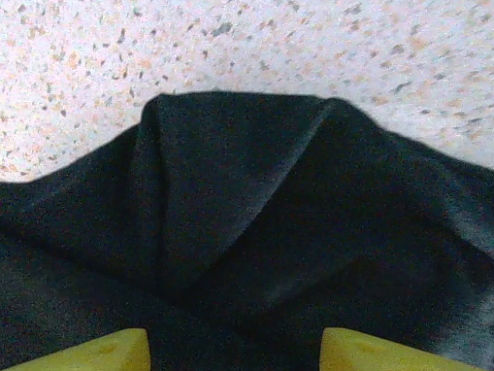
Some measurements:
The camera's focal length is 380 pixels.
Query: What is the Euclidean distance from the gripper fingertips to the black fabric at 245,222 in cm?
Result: Around 3.8 cm.
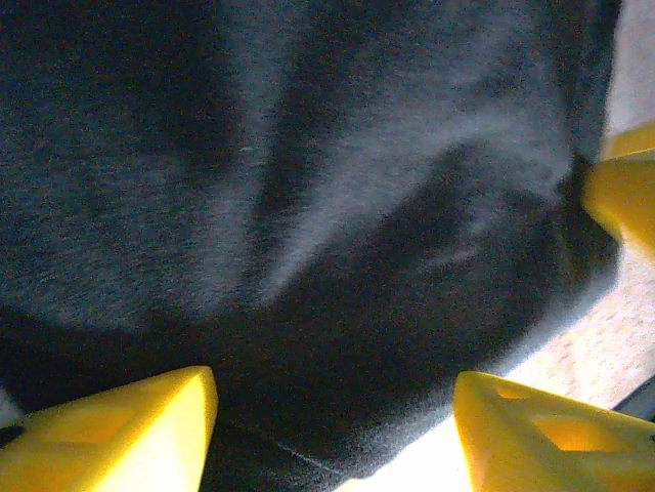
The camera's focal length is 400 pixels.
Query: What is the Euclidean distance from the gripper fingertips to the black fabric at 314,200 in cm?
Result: Around 4.7 cm.
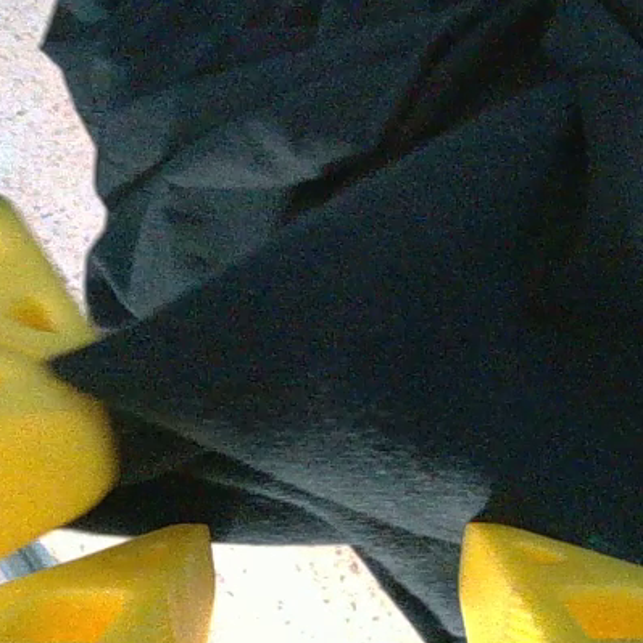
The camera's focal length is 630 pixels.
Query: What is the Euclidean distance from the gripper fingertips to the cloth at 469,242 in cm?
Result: Around 5.3 cm.
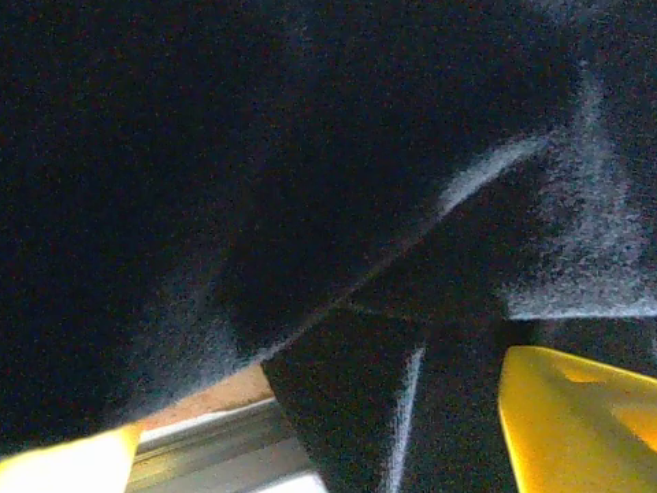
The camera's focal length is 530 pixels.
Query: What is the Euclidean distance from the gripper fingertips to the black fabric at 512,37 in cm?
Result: Around 6.3 cm.
